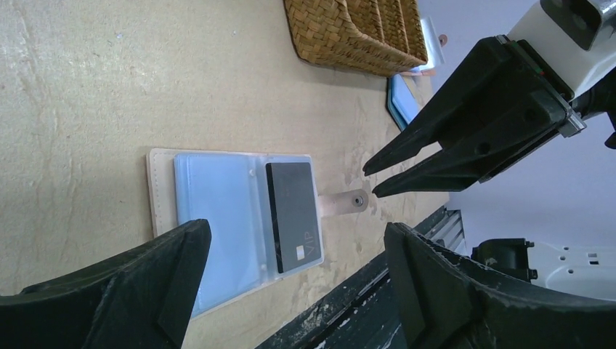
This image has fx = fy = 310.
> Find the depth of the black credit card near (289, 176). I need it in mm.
About 262 millimetres from the camera.
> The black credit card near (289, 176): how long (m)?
Around 0.085 metres, longest side.
